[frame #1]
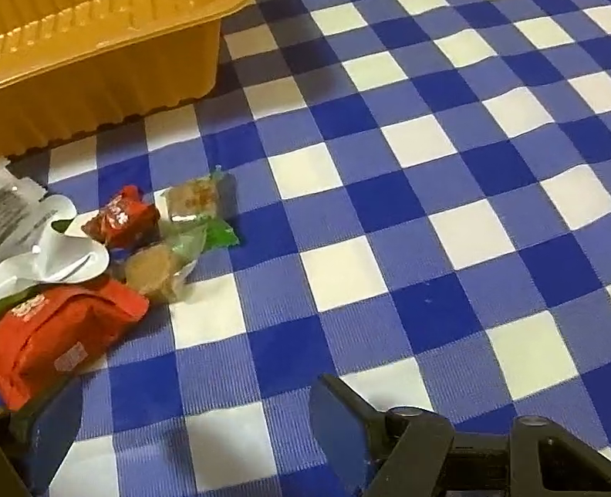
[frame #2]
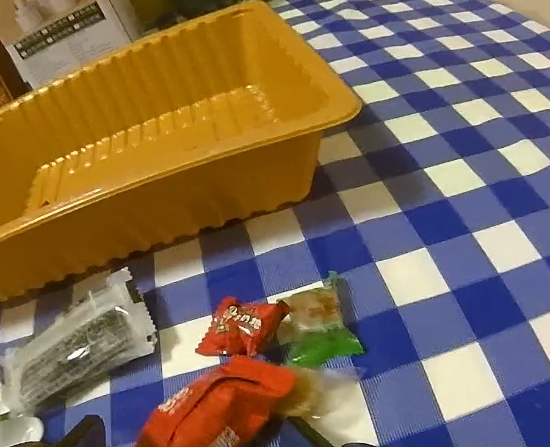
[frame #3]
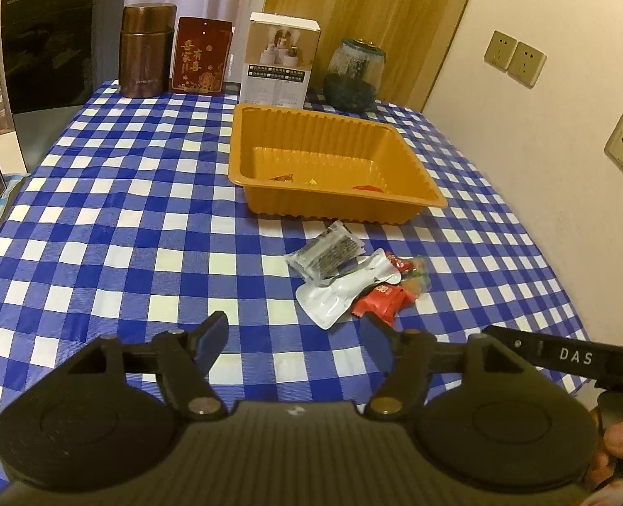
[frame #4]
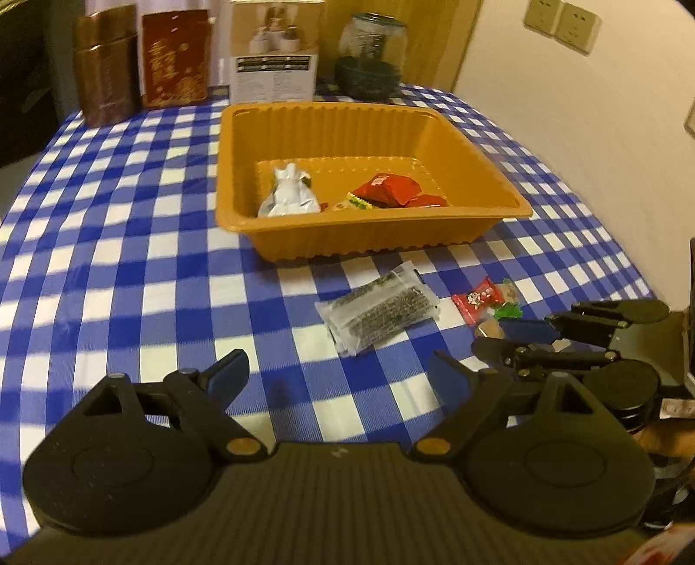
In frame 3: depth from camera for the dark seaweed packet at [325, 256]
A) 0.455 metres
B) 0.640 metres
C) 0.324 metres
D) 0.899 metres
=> C) 0.324 metres
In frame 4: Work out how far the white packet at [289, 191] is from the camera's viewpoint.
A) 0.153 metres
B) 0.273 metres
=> B) 0.273 metres
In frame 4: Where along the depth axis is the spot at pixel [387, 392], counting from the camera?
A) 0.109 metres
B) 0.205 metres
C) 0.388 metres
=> B) 0.205 metres
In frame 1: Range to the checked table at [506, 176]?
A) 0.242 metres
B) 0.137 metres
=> A) 0.242 metres
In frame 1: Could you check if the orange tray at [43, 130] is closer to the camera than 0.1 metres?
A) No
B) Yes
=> A) No
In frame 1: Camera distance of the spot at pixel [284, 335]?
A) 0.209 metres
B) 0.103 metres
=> A) 0.209 metres
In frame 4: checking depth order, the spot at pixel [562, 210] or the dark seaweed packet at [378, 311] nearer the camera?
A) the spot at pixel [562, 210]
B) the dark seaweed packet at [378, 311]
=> B) the dark seaweed packet at [378, 311]
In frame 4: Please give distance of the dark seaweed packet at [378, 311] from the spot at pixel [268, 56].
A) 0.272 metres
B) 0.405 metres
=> B) 0.405 metres
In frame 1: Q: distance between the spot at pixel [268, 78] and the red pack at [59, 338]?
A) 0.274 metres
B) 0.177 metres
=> B) 0.177 metres
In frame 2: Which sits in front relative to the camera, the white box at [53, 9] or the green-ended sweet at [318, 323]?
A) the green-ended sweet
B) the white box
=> A) the green-ended sweet
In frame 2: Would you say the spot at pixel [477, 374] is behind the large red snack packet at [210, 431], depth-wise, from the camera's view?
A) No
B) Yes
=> B) Yes
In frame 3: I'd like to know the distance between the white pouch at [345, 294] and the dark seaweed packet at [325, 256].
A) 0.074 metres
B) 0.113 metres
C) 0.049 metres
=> C) 0.049 metres
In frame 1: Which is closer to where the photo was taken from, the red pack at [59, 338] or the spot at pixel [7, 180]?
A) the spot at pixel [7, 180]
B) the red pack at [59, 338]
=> B) the red pack at [59, 338]
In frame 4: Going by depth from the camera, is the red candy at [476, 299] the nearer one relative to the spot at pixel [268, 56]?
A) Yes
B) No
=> A) Yes
